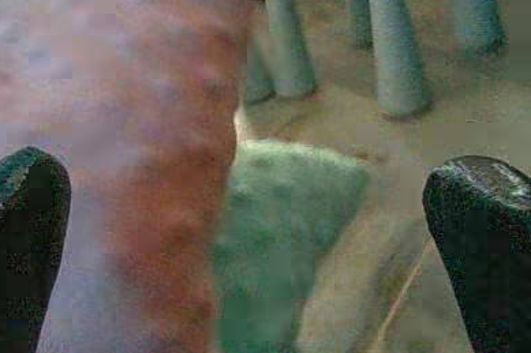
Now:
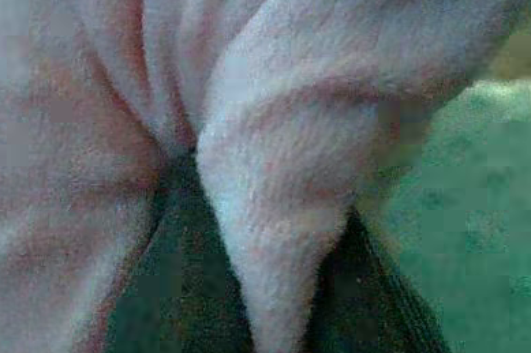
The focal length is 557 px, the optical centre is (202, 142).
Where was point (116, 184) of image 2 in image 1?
out of view
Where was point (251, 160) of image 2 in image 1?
out of view
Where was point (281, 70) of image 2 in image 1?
out of view
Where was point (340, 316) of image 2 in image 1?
on the gripper
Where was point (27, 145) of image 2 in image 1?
out of view
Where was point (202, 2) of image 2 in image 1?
out of view
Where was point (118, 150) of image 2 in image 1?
out of view
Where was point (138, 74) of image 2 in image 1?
out of view
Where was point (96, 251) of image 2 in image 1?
out of view
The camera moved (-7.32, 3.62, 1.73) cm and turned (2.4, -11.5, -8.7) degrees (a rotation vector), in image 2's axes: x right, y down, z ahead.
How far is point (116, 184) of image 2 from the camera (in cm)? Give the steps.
Same point in image 1: out of view, so can't triangulate
Depth ≈ 9.3 cm
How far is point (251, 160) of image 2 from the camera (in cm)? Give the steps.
Same point in image 1: out of view, so can't triangulate
Depth ≈ 6.6 cm
